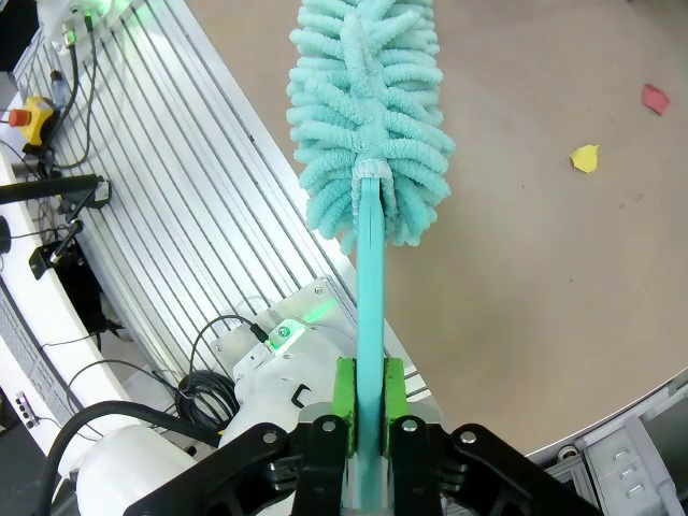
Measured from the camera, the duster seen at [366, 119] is 12.6 centimetres away.
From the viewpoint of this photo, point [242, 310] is 58.9 centimetres away.
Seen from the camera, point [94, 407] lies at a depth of 35.8 centimetres.
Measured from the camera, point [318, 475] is 8.3 centimetres away.
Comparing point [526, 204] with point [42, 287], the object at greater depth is point [42, 287].
